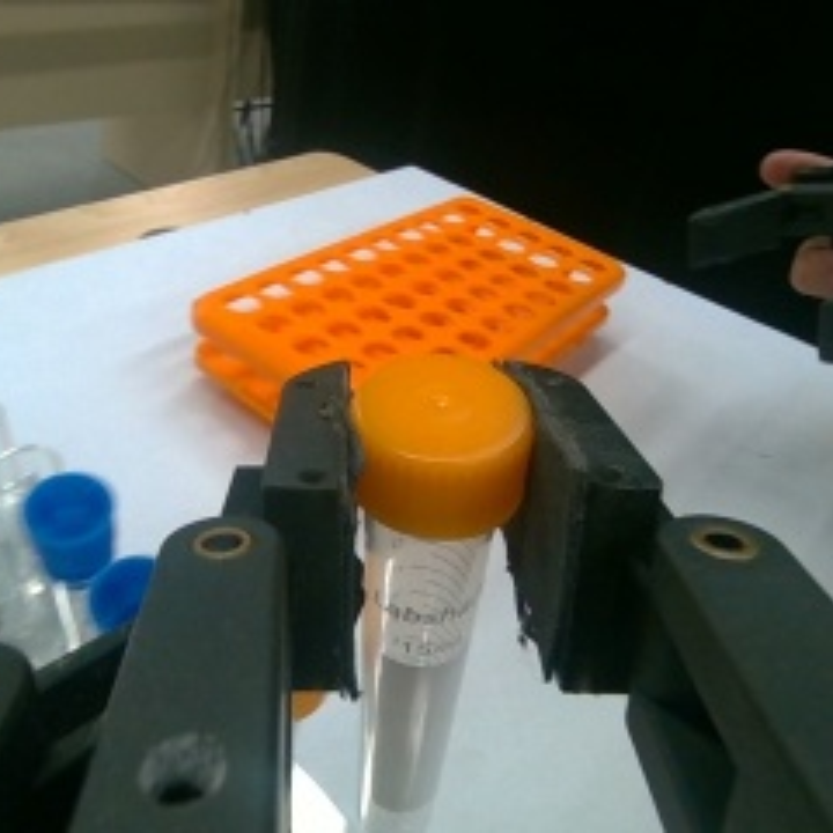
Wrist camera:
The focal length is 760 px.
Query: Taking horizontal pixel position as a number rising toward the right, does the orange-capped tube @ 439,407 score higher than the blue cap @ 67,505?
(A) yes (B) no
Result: (A) yes
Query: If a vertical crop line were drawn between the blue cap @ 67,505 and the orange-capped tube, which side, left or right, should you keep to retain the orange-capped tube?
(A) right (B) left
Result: (A) right
